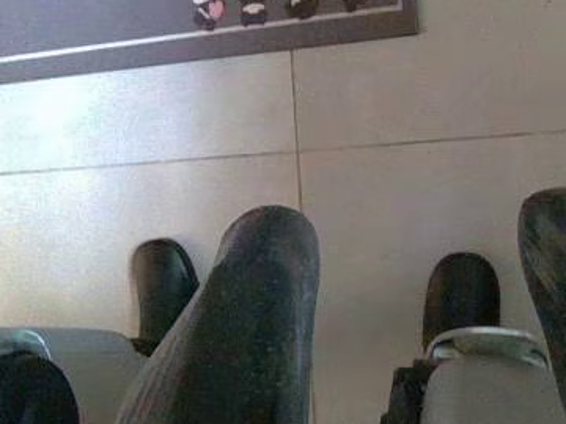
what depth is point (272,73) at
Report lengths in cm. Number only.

64.0

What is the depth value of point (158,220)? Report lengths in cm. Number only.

68.3

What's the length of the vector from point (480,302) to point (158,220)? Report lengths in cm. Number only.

33.8

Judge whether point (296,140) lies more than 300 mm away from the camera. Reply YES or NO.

YES

